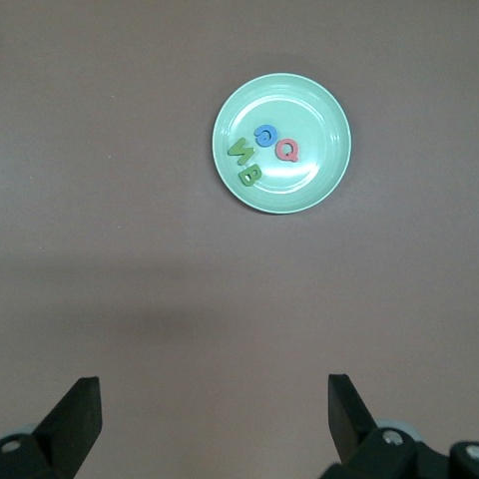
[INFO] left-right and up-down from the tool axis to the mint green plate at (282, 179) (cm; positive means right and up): [8, 10]
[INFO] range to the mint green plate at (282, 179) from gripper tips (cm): 44
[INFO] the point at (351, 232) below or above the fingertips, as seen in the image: above
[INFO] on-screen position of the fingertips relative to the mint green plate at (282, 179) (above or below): below
